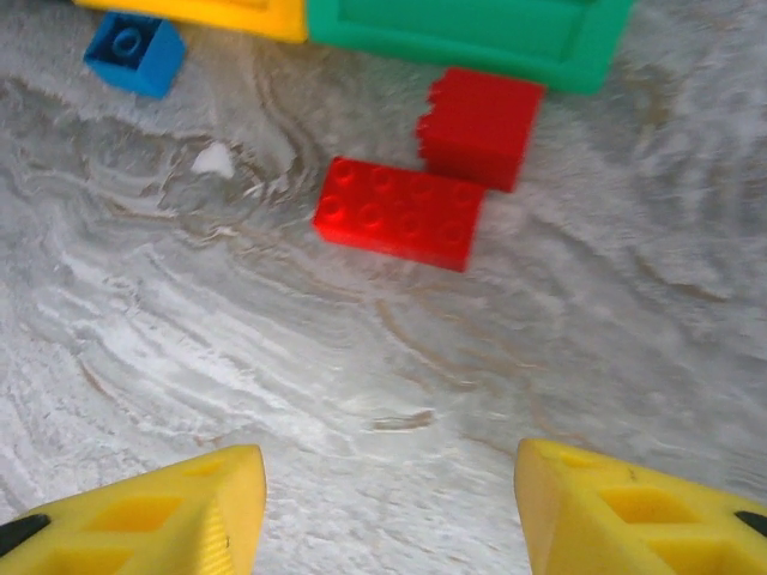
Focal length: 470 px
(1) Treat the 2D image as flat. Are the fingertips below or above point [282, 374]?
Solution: below
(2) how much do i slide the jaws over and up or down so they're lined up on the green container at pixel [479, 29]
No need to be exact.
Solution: right by 1 inch and up by 3 inches
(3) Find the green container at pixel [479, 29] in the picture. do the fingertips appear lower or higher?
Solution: lower
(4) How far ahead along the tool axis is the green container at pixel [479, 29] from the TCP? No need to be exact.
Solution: 5 inches
